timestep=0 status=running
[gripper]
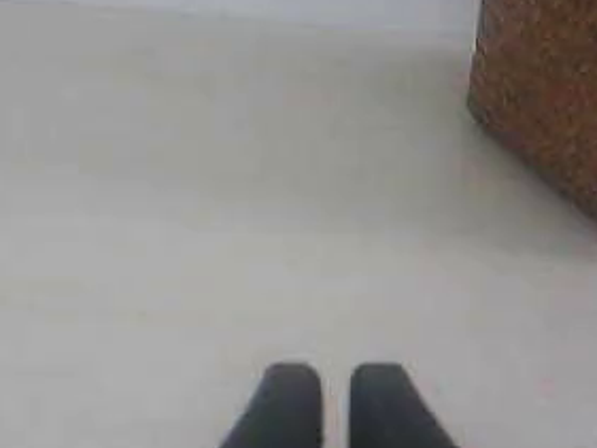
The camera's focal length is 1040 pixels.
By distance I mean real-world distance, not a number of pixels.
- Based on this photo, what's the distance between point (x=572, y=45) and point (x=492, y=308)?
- 13.0 centimeters
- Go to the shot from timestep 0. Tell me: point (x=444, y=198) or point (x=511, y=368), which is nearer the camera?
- point (x=511, y=368)
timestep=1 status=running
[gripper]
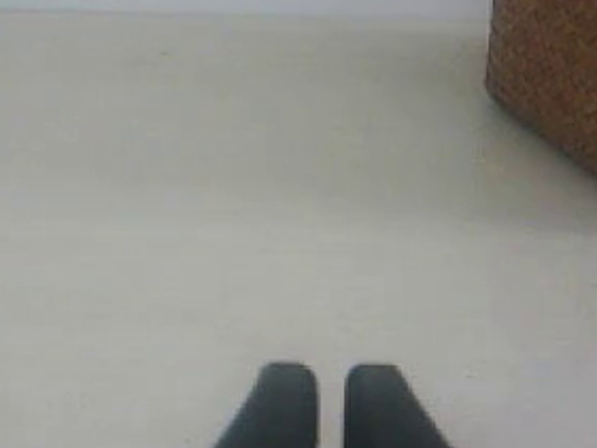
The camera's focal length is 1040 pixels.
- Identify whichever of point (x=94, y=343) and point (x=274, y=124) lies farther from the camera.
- point (x=274, y=124)
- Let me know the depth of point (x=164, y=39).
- 63.8 centimeters
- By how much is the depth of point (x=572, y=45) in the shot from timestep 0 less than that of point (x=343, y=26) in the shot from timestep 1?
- 18.5 centimeters
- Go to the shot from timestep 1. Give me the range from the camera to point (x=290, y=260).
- 45.3 centimeters
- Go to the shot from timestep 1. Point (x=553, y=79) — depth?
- 50.6 centimeters
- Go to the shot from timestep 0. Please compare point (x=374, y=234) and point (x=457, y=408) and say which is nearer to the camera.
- point (x=457, y=408)
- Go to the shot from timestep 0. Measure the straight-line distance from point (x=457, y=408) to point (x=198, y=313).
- 10.9 centimeters
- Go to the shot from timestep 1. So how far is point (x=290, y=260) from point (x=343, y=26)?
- 25.1 centimeters
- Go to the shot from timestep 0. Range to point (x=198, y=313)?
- 42.1 centimeters
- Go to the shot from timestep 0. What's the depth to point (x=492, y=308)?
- 43.8 centimeters
